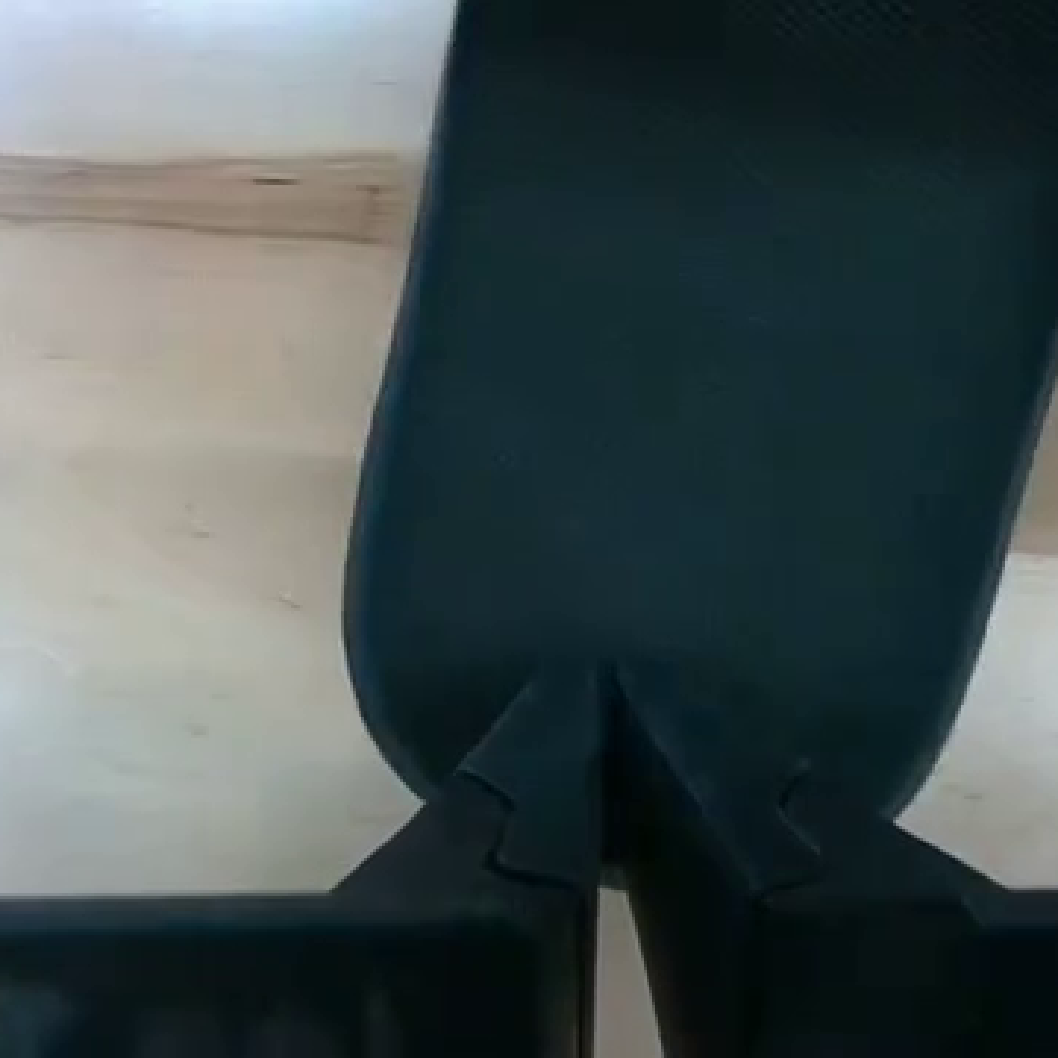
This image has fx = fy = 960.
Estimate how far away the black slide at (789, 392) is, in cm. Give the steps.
Physical size ≈ 8.3 cm
Edge pixels: (405, 314), (1033, 442)
Apparent size = √((1033 − 405)² + (442 − 314)²) = 641 px
Distance = focal length × physical size / apparent size = 960 × 8.3 / 641 = 12.4 cm
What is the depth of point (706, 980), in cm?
7.0
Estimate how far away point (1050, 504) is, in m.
0.129
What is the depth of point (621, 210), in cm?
12.7
